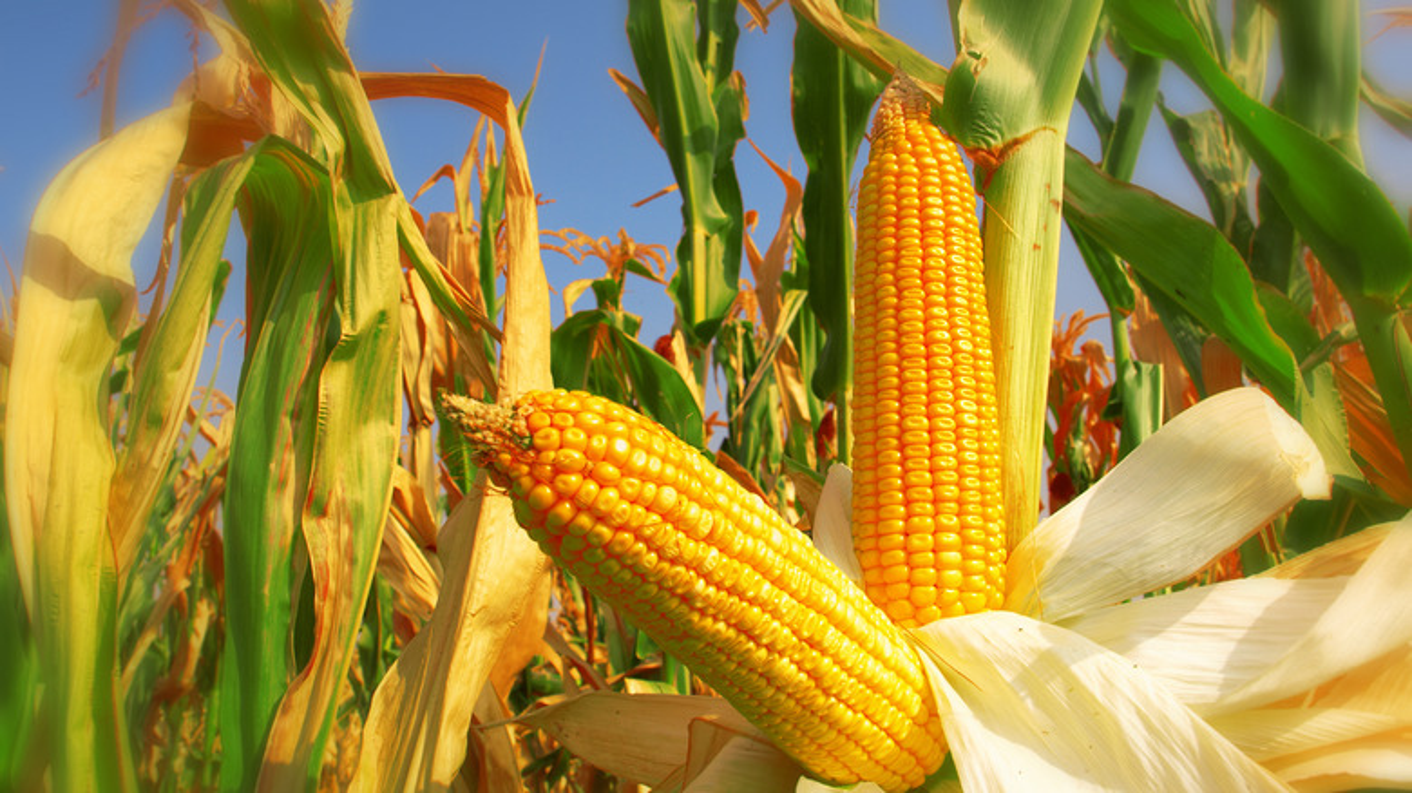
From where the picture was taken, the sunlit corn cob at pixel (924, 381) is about 332 millimetres away.
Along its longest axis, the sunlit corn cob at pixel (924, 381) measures 180 millimetres.
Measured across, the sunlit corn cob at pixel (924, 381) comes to 47 millimetres.
